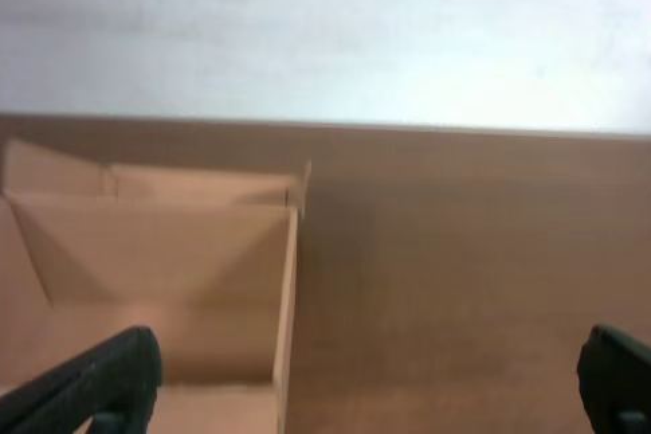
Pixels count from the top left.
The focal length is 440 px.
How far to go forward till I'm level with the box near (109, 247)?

roughly 19.3cm

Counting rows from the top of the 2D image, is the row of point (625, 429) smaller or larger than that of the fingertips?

larger

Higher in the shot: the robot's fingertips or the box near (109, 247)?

the box near (109, 247)

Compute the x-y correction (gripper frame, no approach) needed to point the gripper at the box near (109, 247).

left by 19.4cm, down by 10.1cm

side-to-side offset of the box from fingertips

left by 19.4cm

